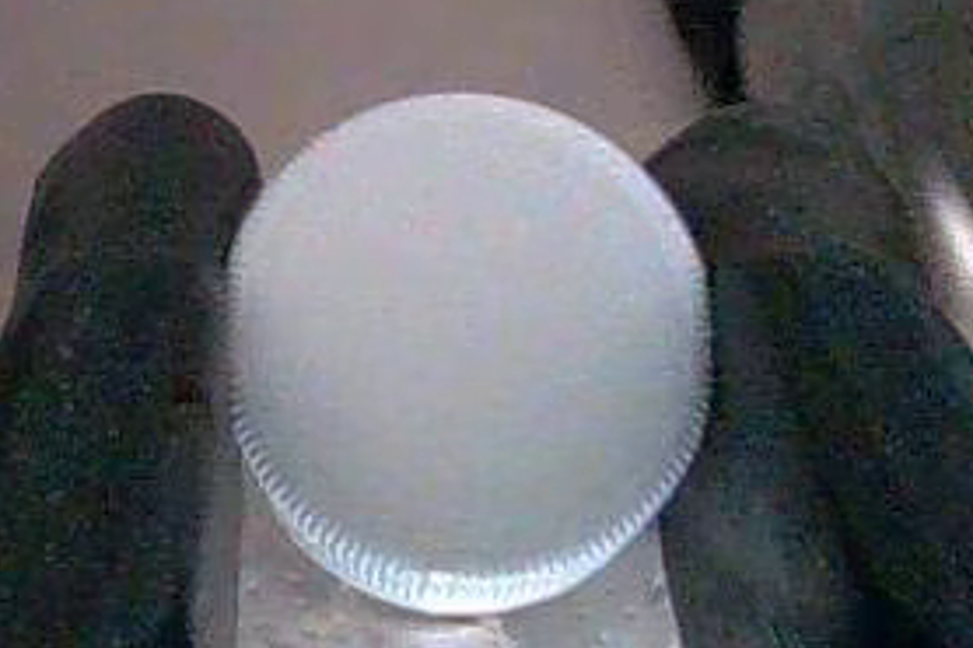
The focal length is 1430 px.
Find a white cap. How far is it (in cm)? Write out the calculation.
Pixel: (470, 288)
Edge pixels: (467, 96), (467, 611)
Size in the image = 611 - 96 = 515 px
True size ≈ 3.0 cm
Depth = focal length * true size / size in the image = 1430 * 3.0 / 515 = 8.3 cm
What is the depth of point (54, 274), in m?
0.080
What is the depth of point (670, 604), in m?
0.090
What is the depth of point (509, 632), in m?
0.090
